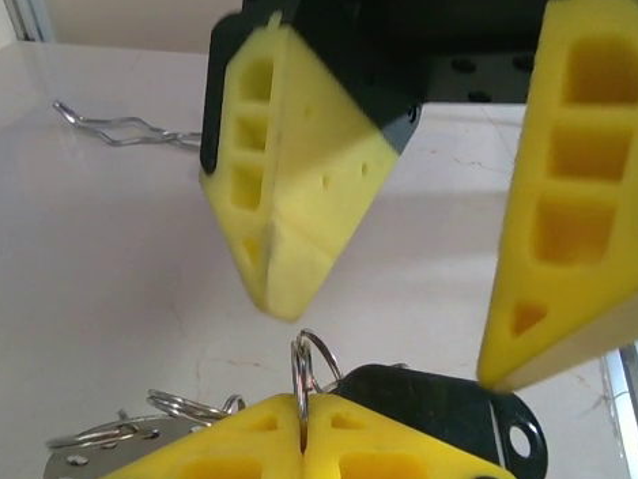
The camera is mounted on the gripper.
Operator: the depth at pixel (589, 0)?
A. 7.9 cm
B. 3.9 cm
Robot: A. 7.9 cm
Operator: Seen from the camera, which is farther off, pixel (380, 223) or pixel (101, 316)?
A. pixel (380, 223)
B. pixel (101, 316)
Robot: A. pixel (380, 223)
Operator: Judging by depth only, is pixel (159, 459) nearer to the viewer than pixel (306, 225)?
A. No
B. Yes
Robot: B. Yes
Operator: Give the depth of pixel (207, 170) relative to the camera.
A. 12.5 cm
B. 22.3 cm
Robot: A. 12.5 cm
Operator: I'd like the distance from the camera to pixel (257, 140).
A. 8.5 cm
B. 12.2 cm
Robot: B. 12.2 cm
